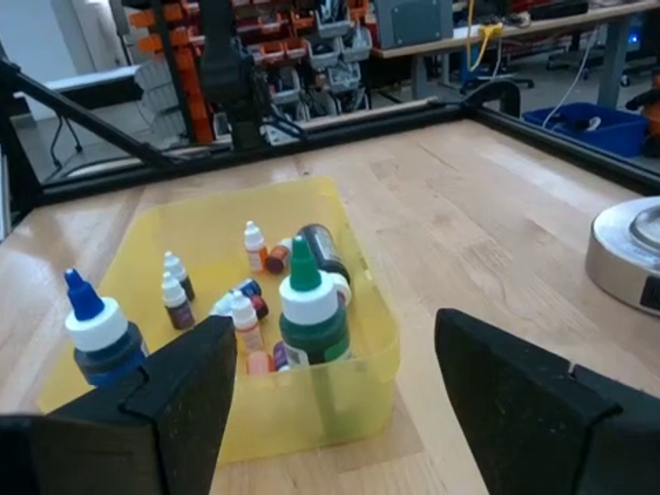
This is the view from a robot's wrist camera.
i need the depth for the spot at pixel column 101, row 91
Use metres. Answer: 3.303
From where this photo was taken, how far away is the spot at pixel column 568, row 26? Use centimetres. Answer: 205.7
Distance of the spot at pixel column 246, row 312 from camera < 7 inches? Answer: no
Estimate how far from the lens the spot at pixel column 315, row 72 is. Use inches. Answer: 79.1
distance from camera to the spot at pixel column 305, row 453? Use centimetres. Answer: 24.3
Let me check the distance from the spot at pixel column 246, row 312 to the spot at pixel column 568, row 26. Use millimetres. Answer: 2320
